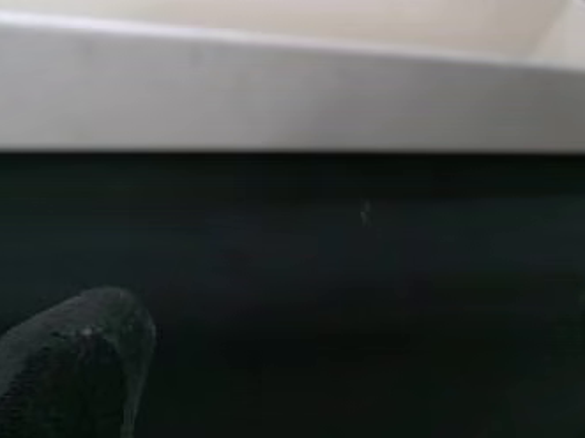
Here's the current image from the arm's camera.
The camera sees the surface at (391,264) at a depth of 0.222 m.
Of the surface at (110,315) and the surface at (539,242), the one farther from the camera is the surface at (539,242).
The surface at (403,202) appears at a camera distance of 0.227 m.
